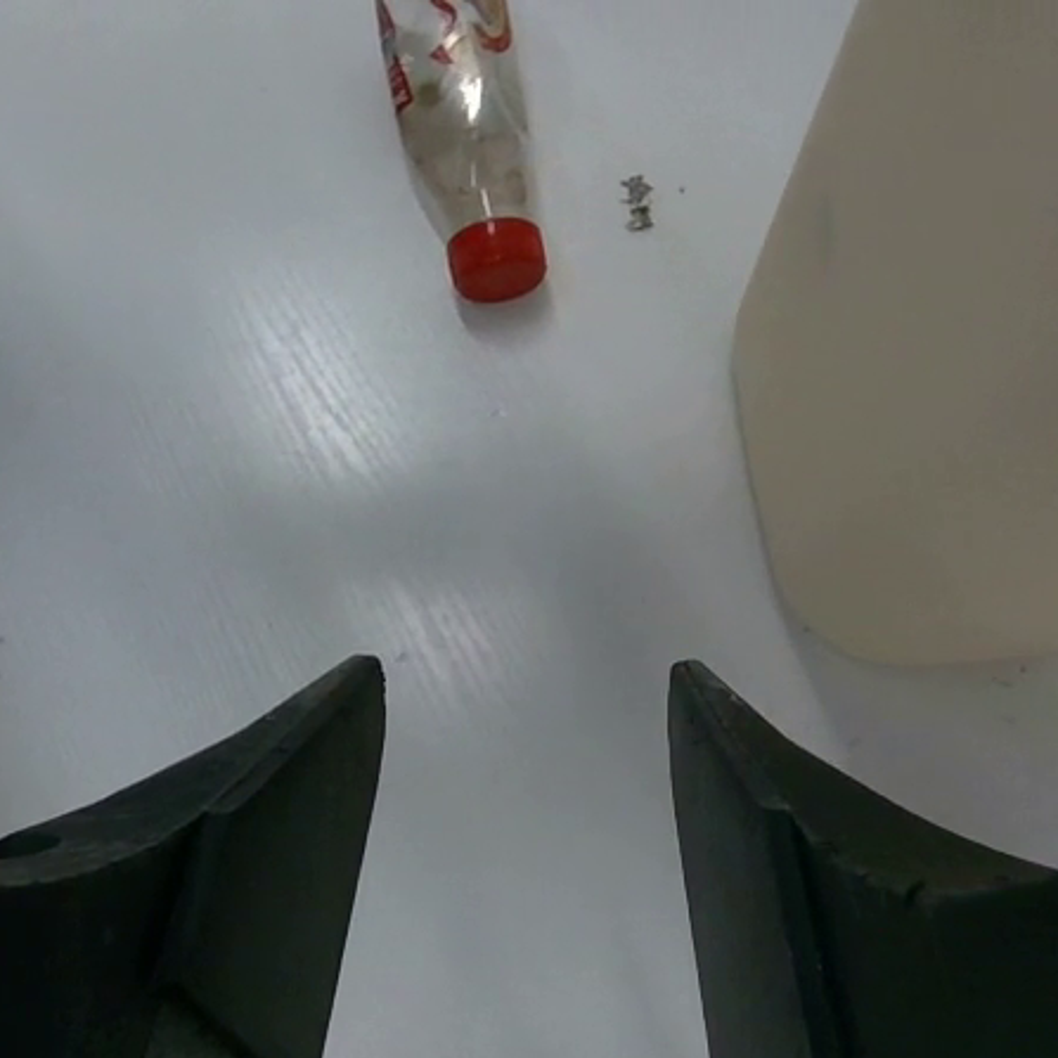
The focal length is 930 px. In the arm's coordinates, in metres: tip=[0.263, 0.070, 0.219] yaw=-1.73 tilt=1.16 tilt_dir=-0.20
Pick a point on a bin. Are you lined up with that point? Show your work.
Bin: pixel (1011, 356)
Going straight down, the gripper lands at: (493, 766)
Gap right in the image ≈ 0.096 m
Gap up in the image ≈ 0.068 m
Image right, in the arm's axes = (cos(yaw), sin(yaw)) = (cos(-1.73), sin(-1.73)) = (-0.159, -0.987)
Image up, in the arm's axes = (-sin(yaw), cos(yaw)) = (0.987, -0.159)
Move = gap right * image right + gap up * image up = 0.096 * (-0.159, -0.987) + 0.068 * (0.987, -0.159) = (0.052, -0.106) m
Goal = tip + move = (0.263, 0.070) + (0.052, -0.106) = (0.315, -0.036) m
Distance to move = sqrt(0.052^2 + (-0.106)^2) = 0.118 m
Lined up (within 0.02 m)? 0.118 >= 0.02, so no
